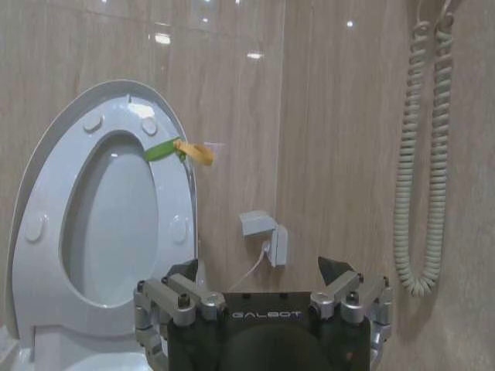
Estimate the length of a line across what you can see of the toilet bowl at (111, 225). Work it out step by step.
Physical span ≈ 37.9 cm
Edges: (12, 225), (195, 225)
Span in pixels = 195 - 12 = 183 px
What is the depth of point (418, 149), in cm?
32.3
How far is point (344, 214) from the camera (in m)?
0.525
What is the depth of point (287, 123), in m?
0.891
